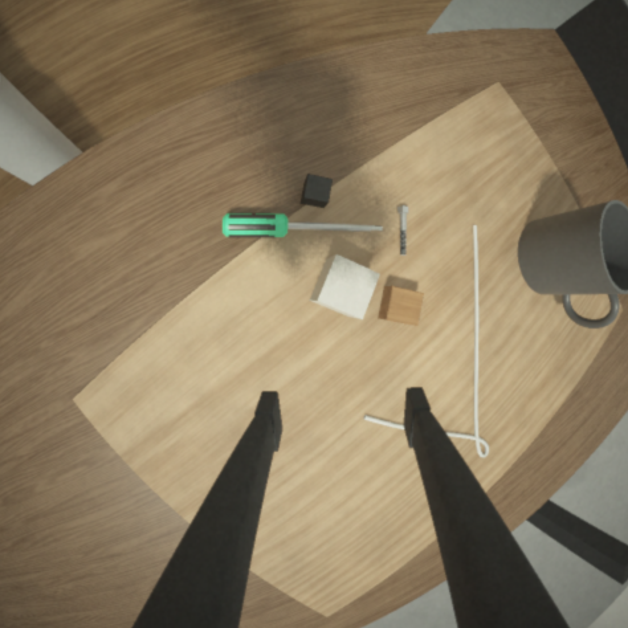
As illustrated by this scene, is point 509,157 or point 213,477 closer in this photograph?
point 213,477

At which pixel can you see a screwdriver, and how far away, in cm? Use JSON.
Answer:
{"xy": [280, 225], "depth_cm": 26.6}

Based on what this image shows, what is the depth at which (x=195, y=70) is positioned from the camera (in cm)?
46.9

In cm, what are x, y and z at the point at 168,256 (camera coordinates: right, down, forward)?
(-12.0, -4.6, 27.3)

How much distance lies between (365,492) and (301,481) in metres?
0.064

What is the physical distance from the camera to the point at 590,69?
0.359 metres

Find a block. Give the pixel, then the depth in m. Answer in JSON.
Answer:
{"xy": [345, 286], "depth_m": 0.259}

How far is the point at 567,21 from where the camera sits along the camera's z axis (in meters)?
0.334

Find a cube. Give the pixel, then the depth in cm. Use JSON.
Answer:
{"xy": [315, 191], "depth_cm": 26.8}

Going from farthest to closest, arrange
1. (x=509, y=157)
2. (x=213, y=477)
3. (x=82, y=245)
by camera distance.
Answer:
1. (x=509, y=157)
2. (x=213, y=477)
3. (x=82, y=245)

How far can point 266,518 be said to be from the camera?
11.60 inches

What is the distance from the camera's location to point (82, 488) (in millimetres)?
264

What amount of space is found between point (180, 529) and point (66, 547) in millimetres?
150

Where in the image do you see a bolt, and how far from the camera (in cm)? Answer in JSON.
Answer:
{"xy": [403, 228], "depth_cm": 29.6}

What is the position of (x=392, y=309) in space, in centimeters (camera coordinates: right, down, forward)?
(6.4, -0.4, 28.3)

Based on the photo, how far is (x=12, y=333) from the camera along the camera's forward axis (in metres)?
0.247

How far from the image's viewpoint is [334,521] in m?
0.306

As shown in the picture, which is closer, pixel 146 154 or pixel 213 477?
pixel 146 154

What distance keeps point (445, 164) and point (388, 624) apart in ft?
6.957

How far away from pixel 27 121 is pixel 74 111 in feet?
0.486

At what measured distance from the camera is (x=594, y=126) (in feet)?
1.174

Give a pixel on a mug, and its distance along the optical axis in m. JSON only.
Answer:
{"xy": [579, 259], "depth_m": 0.246}
